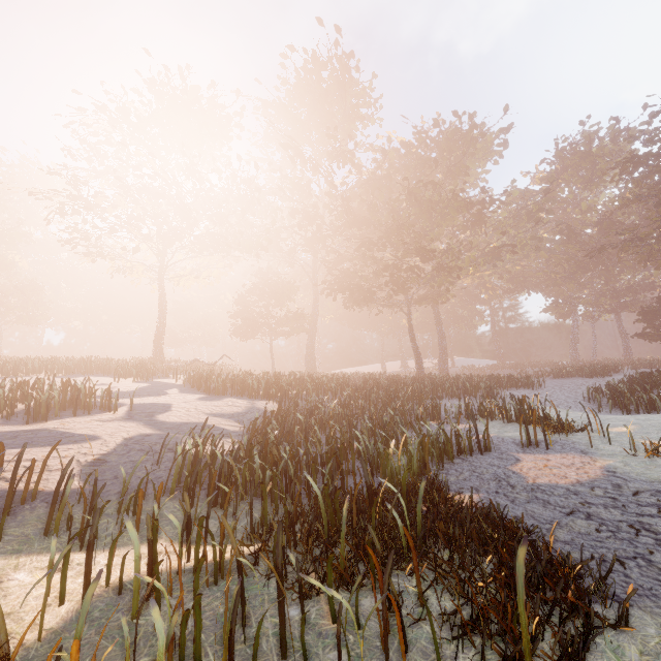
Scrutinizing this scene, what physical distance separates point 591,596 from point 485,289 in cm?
5693

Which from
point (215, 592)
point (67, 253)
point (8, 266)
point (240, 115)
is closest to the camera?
point (215, 592)

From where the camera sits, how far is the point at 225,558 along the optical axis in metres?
4.95

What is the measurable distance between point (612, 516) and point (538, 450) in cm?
426

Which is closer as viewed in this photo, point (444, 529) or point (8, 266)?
point (444, 529)

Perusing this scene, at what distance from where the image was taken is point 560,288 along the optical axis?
181ft

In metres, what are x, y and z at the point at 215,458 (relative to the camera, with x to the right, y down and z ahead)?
(-2.67, 2.96, 7.67)

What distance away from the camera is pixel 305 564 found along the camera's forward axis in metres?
4.41

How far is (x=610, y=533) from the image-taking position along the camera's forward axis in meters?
4.64

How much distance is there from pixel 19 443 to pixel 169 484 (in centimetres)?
459

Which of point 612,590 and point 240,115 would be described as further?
point 240,115

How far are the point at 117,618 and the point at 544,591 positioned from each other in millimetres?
4713

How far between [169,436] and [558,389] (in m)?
28.1

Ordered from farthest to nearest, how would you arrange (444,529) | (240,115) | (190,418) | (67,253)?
(67,253)
(240,115)
(190,418)
(444,529)

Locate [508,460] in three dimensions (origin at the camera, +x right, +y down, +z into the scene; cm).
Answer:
(461, 335, 855)

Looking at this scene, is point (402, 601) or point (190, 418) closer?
point (402, 601)

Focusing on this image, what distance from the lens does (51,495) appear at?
6031 mm

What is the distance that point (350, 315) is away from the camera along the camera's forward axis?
2445 inches

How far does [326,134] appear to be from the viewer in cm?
3375

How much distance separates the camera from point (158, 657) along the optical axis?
8.73 ft

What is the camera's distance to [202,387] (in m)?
20.6

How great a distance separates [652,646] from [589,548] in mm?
1623

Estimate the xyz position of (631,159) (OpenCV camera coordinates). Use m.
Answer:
(29.24, -16.60, 32.09)
